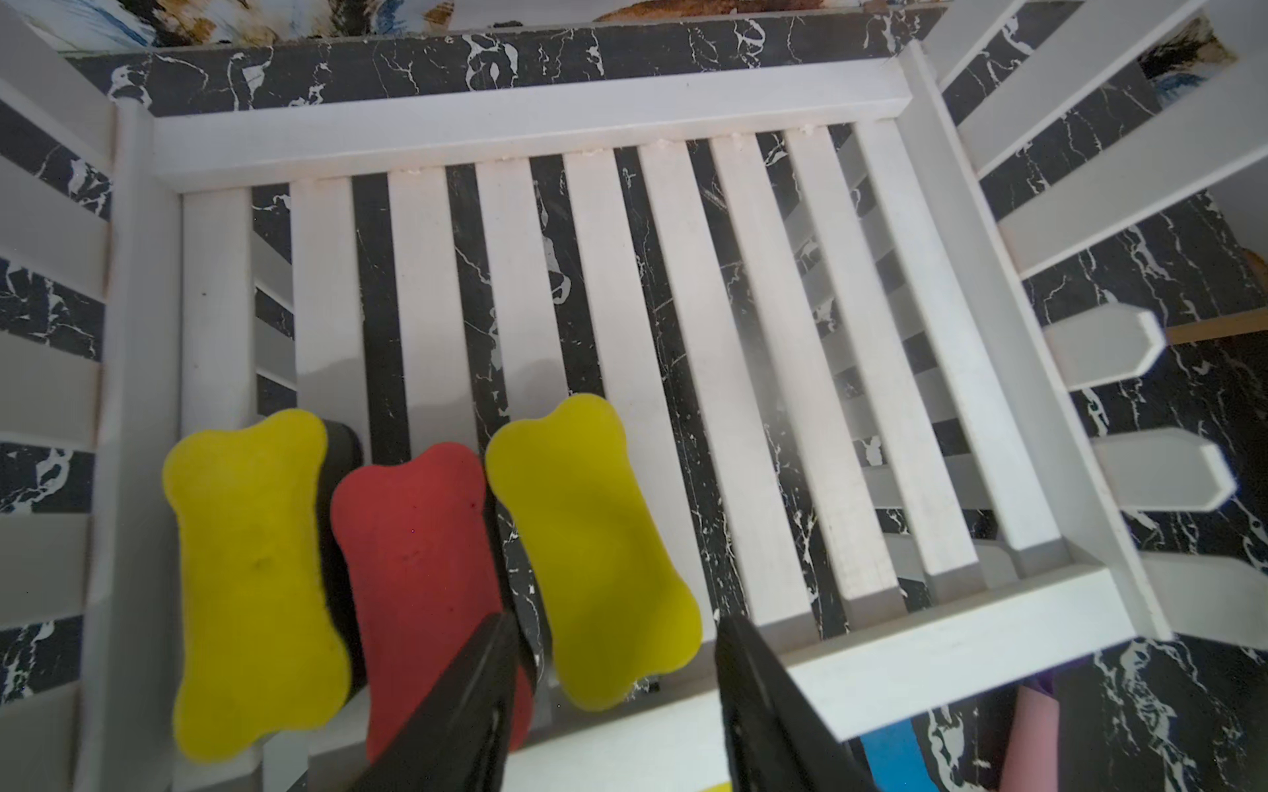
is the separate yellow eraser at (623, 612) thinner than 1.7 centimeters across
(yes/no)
No.

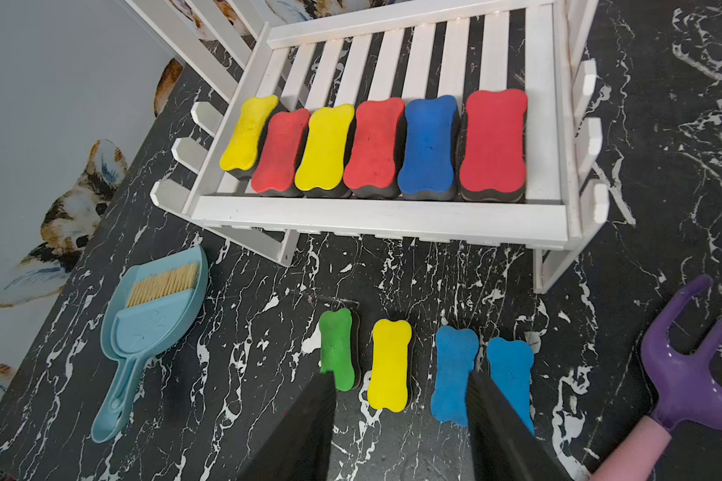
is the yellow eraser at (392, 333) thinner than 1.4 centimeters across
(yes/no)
No.

